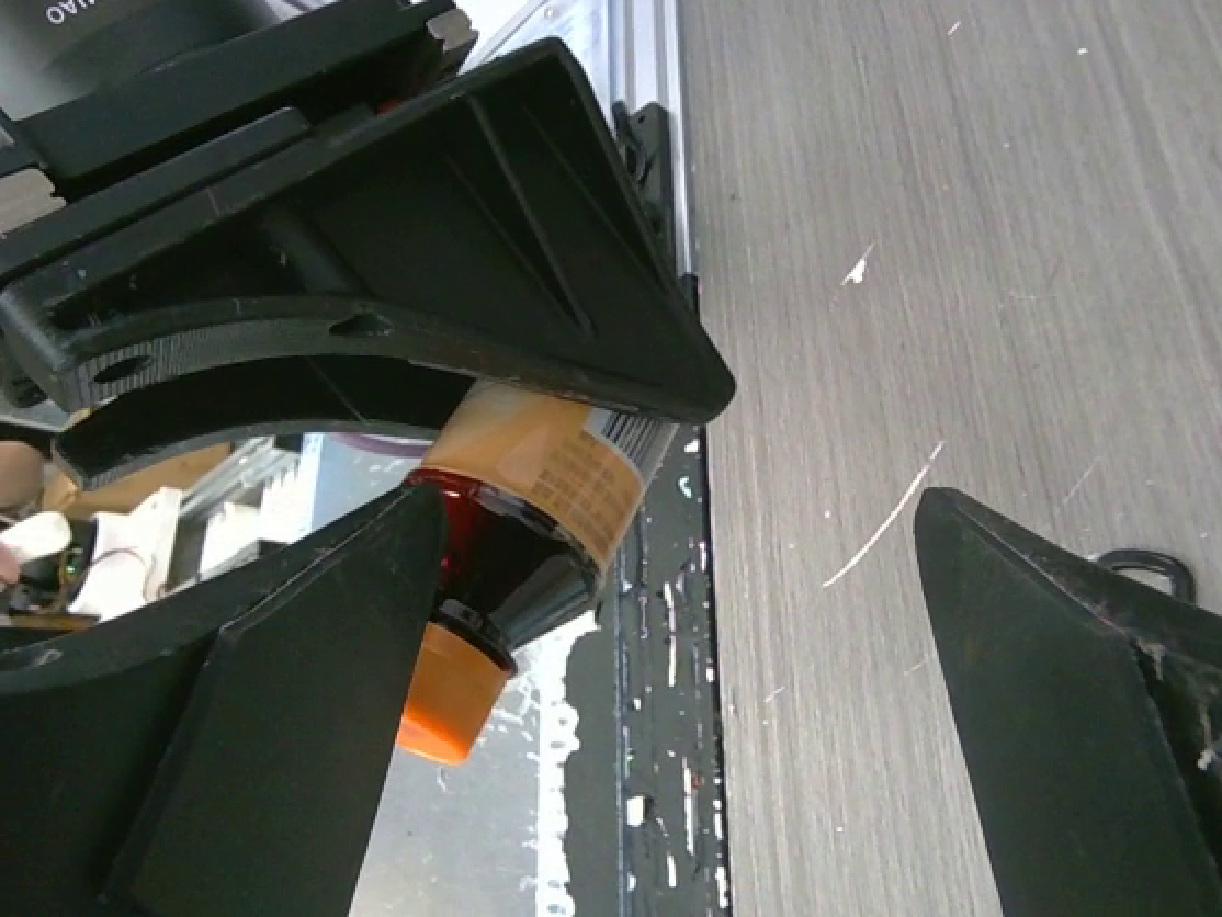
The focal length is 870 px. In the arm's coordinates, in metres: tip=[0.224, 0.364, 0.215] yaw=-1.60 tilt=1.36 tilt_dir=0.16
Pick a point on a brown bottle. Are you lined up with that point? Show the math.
Brown bottle: pixel (542, 477)
Going straight down, the gripper lands at: (1083, 636)
Error right in the image ≈ -0.022 m
Error up in the image ≈ 0.007 m
Image right, in the arm's axes = (cos(yaw), sin(yaw)) = (cos(-1.60), sin(-1.60)) = (-0.029, -1.000)
Image up, in the arm's axes = (-sin(yaw), cos(yaw)) = (1.000, -0.029)
Move = error right × image right + error up × image up = -0.022 × (-0.029, -1.000) + 0.007 × (1.000, -0.029) = (0.008, 0.022) m
Goal = tip + move = (0.224, 0.364) + (0.008, 0.022) = (0.232, 0.386) m
Distance to move = √(0.008² + 0.022²) = 0.023 m
Lined up (within 0.02 m)? 0.023 ≥ 0.02, so no
